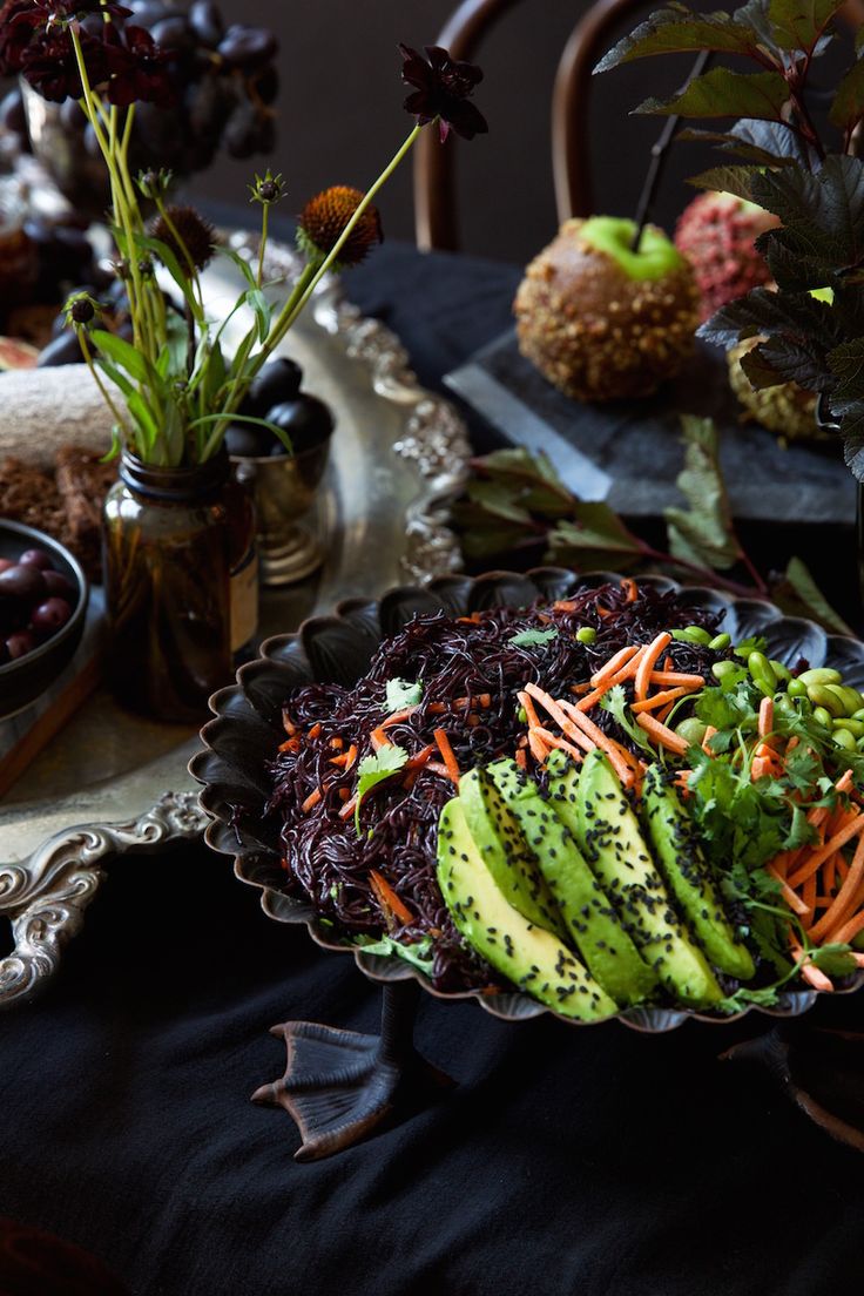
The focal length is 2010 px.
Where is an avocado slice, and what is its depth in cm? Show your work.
Pixel: (576, 891)
Opposite edges: (501, 761), (639, 1001)
Apparent span = √((639 - 501)² + (1001 - 761)²) = 277 px
Actual span ≈ 8.8 cm
Distance = focal length · actual span / apparent span = 2010 · 8.8 / 277 = 63.9 cm
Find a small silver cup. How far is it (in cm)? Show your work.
Pixel: (285, 511)
Opposite edges: (285, 456), (287, 584)
Apparent span = √((287 - 285)² + (584 - 456)²) = 128 px
Actual span ≈ 5.8 cm
Distance = focal length · actual span / apparent span = 2010 · 5.8 / 128 = 91.1 cm
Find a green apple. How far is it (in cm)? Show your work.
Pixel: (622, 247)
Opposite edges: (582, 225), (681, 267)
Apparent span = √((681 - 582)² + (267 - 225)²) = 108 px
Actual span ≈ 5.4 cm
Distance = focal length · actual span / apparent span = 2010 · 5.4 / 108 = 100.5 cm
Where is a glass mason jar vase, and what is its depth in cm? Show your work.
Pixel: (177, 584)
Opposite edges: (170, 719), (183, 470)
Apparent span = √((183 - 170)² + (719 - 470)²) = 249 px
Actual span ≈ 9.9 cm
Distance = focal length · actual span / apparent span = 2010 · 9.9 / 249 = 79.9 cm
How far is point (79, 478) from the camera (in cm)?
88.1
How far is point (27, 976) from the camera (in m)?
0.694
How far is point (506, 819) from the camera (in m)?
0.645
